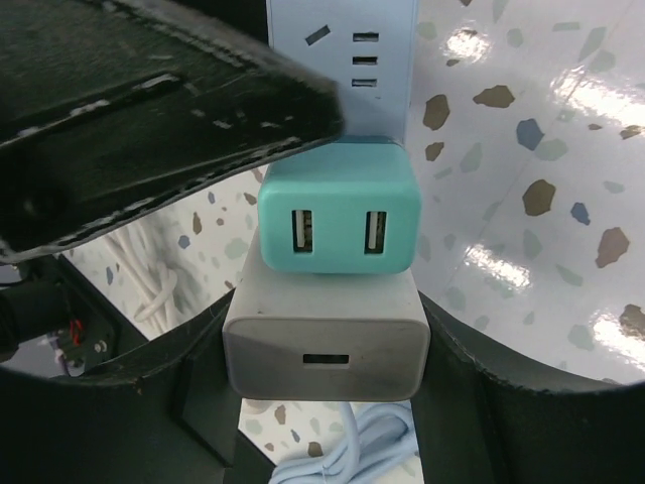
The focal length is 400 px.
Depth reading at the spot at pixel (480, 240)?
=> ~22.2 cm.
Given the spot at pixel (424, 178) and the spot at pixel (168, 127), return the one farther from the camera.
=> The spot at pixel (424, 178).
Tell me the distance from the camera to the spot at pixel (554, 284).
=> ~20.7 cm.
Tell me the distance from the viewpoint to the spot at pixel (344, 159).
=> ~10.4 cm.
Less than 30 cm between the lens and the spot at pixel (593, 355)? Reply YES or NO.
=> YES.
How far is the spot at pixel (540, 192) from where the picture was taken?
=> ~20.1 cm.
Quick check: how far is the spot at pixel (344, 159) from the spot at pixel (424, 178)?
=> ~13.7 cm.
